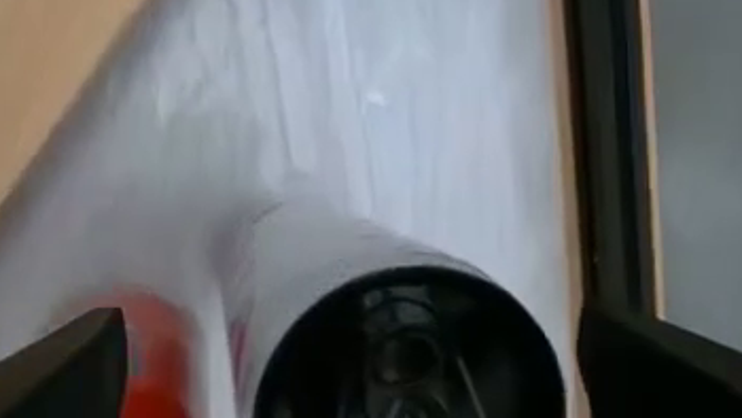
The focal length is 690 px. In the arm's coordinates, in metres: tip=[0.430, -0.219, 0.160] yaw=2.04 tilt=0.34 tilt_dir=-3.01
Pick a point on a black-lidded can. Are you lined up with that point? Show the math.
Black-lidded can: pixel (397, 368)
Spot straight below the gripper: (340, 337)
Gap right in the picture ~ 0.009 m
Gap up in the picture ~ -0.006 m
Picture right, in the arm's axes = (cos(yaw), sin(yaw)) = (cos(2.04), sin(2.04)) = (-0.452, 0.892)
Picture up, in the arm's axes = (-sin(yaw), cos(yaw)) = (-0.892, -0.452)
Move = gap right * picture right + gap up * picture up = 0.009 * (-0.452, 0.892) + (-0.006) * (-0.892, -0.452) = (0.001, 0.011) m
Goal = tip + move = (0.430, -0.219) + (0.001, 0.011) = (0.431, -0.208) m
Length of the move = sqrt(0.001**2 + 0.011**2) = 0.011 m
Lined up (within 0.02 m)? 0.011 < 0.02, so yes
